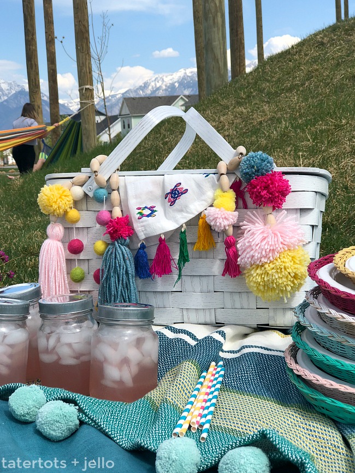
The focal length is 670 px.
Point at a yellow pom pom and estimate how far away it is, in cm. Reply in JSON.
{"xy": [279, 275], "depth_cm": 99.8}
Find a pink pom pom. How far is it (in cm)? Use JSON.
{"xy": [267, 238], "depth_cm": 99.7}
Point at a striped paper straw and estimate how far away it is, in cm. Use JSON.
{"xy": [212, 407], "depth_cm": 85.8}
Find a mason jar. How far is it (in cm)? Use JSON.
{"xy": [124, 352], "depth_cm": 90.2}
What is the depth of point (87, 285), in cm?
114.4
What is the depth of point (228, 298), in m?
1.094
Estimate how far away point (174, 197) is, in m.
1.068
